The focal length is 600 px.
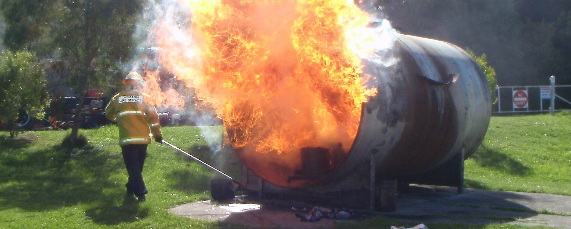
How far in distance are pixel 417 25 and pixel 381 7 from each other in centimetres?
1464

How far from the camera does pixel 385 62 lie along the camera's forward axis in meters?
7.96

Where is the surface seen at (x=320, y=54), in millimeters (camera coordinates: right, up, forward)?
(445, 750, 7535)

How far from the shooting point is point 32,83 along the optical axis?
41.9 feet

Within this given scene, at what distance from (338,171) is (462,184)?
10.5 feet

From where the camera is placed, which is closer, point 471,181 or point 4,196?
point 4,196

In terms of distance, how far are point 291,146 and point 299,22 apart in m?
1.87

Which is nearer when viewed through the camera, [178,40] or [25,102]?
[178,40]

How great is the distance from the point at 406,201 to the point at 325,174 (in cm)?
194

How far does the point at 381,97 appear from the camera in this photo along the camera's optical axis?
776 centimetres

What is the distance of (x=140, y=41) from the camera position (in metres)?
12.6

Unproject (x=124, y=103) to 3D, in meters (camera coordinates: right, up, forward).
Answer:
(-2.35, 0.17, 8.73)

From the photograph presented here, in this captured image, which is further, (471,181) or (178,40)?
(471,181)

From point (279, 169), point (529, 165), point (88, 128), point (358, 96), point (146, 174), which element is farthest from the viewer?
point (88, 128)

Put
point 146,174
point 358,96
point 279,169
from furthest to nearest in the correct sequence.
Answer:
point 146,174 → point 279,169 → point 358,96

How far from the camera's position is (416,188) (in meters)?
10.8

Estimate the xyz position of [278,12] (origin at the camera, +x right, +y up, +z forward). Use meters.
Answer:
(-0.09, 1.30, 7.67)

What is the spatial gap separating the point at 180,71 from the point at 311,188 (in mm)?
2535

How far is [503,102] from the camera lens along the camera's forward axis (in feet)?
94.1

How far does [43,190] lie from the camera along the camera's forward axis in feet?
31.4

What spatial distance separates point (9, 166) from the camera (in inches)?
444

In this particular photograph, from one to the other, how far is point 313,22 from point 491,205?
4214mm

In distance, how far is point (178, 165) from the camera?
12203mm
